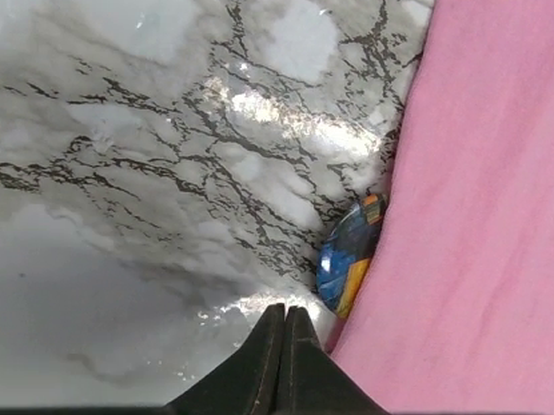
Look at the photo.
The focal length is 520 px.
1. I'd like to know the distance between the spot at pixel 350,260 and the spot at pixel 543,67.
(A) 21 mm
(B) 99 mm
(C) 45 mm
B
2. Is it the case that the spot at pixel 543,67 is closer to the camera than the spot at pixel 150,236?
(A) No
(B) Yes
A
3. What is the distance between the spot at pixel 259,254 and the spot at pixel 150,236, measured point to point?
(A) 49 mm
(B) 33 mm
B
4. Give the depth of the spot at pixel 370,196 relative to the camera.
(A) 350 mm
(B) 169 mm
B
